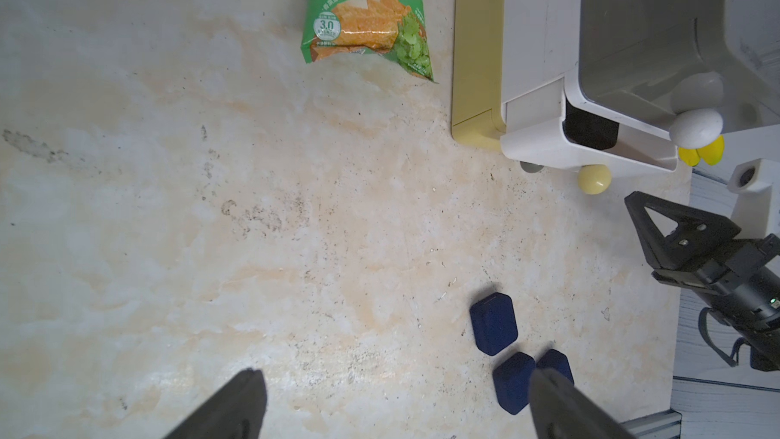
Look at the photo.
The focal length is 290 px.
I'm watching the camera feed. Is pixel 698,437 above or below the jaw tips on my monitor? In the 2D image, pixel 698,437 is below the jaw tips.
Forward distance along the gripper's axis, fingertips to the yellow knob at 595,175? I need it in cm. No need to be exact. 20 cm ahead.
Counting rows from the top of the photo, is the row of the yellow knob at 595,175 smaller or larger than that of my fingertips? The row number is smaller for the yellow knob at 595,175.
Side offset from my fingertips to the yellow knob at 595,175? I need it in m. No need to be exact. 0.20 m to the right.
